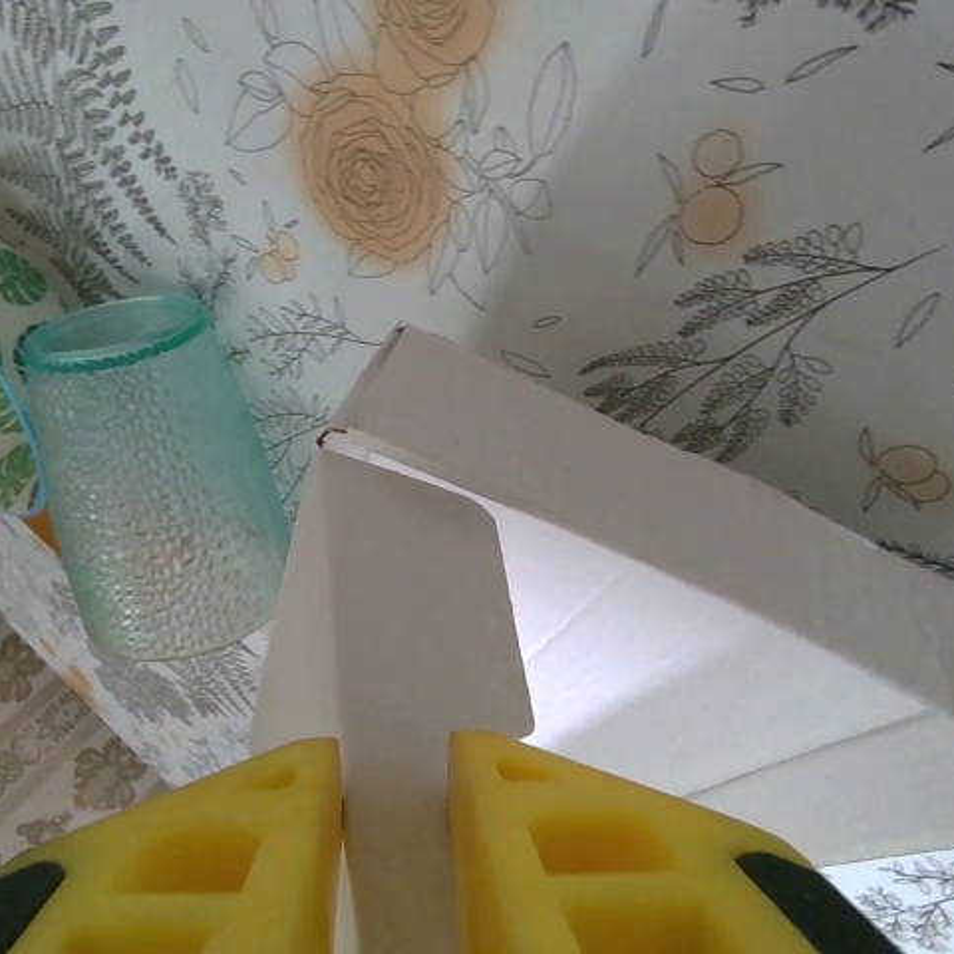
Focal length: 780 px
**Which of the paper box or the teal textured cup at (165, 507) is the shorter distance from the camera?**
The paper box

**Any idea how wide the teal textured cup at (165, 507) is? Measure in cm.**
6.5 cm

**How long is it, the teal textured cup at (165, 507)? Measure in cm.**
11.2 cm

